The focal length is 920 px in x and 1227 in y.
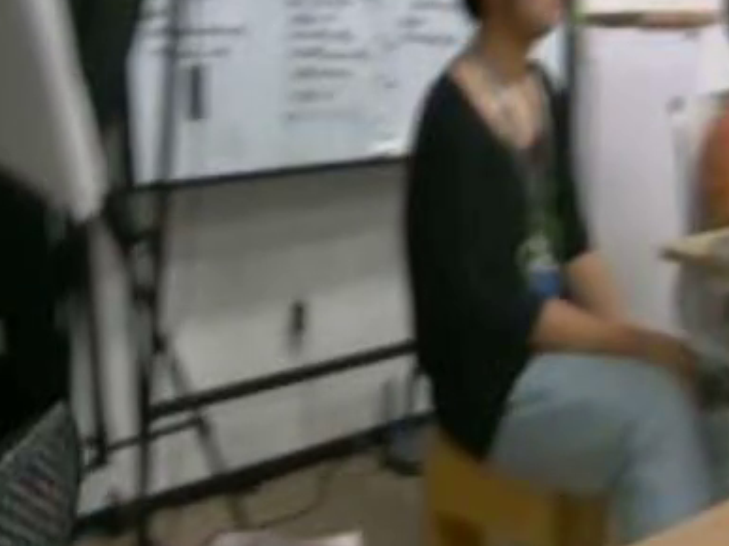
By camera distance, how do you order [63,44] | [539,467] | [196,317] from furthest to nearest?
[196,317], [539,467], [63,44]

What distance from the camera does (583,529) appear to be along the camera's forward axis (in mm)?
1739

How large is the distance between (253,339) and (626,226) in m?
1.326

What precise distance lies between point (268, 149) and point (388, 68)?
407 millimetres

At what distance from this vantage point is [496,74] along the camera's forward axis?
5.856 ft

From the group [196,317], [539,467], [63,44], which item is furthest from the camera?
[196,317]

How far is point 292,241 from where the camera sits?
2.724m

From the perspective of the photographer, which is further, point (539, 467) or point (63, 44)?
point (539, 467)

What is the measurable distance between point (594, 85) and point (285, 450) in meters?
1.360

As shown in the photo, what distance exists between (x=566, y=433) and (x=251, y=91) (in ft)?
3.685

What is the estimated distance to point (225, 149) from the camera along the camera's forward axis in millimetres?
2376

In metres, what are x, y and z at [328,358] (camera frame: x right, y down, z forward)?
(-0.110, 0.202, 2.856)

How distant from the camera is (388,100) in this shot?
8.601 ft

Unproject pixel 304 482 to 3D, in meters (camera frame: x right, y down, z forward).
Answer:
(-0.184, 0.485, 2.805)

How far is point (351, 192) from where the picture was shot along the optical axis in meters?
2.795

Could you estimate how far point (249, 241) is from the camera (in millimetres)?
2652

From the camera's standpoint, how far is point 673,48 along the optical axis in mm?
3064

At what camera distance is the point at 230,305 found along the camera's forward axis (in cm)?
265.2

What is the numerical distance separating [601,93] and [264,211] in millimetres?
1198

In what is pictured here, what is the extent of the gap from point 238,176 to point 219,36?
272 mm

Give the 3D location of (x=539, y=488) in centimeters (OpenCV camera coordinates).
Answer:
(34.0, 31.5, 176.7)

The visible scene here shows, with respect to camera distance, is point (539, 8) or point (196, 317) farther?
point (196, 317)

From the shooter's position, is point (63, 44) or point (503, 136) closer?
point (63, 44)
